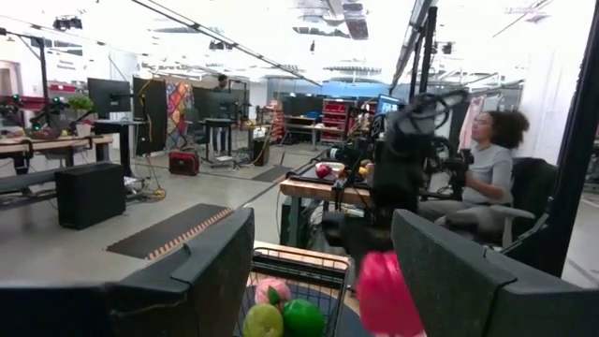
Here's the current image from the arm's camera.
From the lens, the spot at (500, 67) is about 502.0 centimeters away.
In this photo, of the spot at (284, 294) and the spot at (225, 251), the more distant one is the spot at (284, 294).
For the spot at (27, 231) versus the spot at (387, 293), closer to the camera is the spot at (387, 293).
The distance from the spot at (27, 231) to the spot at (387, 293) is 378.7 centimeters.
In this image, the depth of the spot at (436, 142) is roughly 39.1 centimeters.
